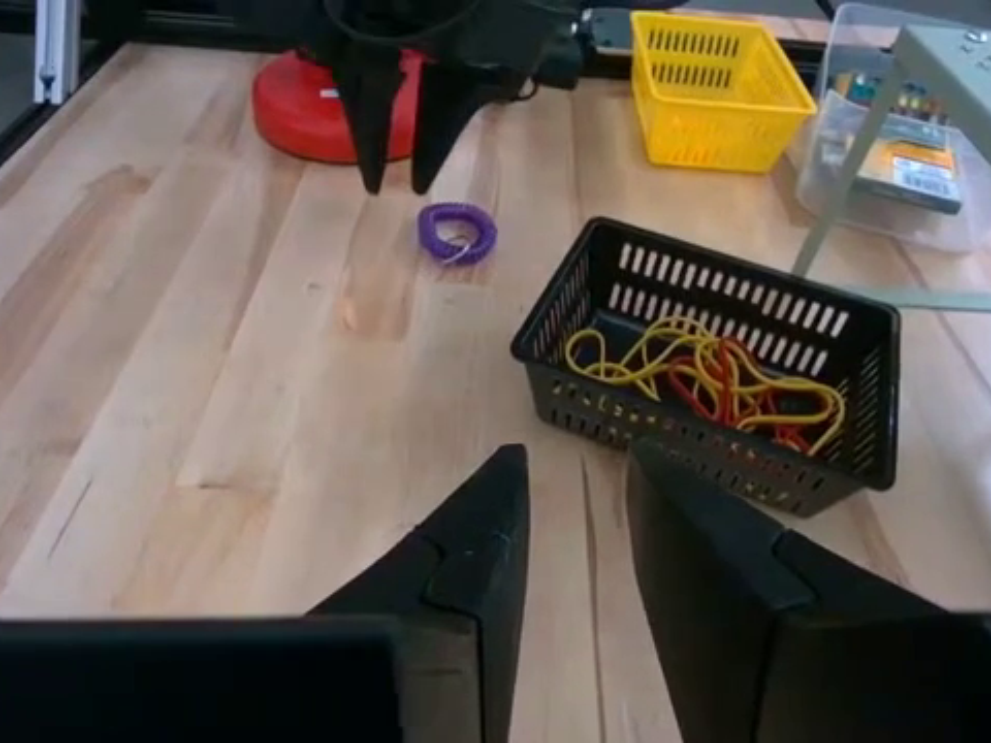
(1) How far would my fingertips travel in a straight line to get to the black basket at (x=707, y=393) in centimetres?
Solution: I estimate 23.8 cm.
